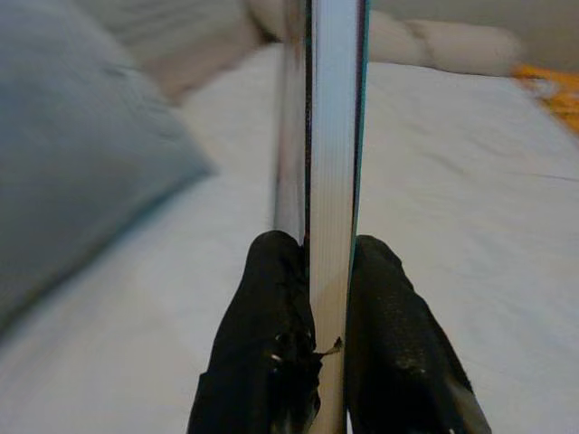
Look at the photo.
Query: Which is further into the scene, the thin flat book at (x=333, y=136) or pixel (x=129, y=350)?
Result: pixel (x=129, y=350)
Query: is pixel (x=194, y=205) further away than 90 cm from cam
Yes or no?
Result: no
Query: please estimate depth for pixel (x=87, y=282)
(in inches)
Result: 12.8
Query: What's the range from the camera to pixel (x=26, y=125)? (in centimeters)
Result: 29.3
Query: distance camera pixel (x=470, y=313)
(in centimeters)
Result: 33.8
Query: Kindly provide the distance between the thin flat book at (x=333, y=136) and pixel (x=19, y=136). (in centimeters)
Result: 31.1
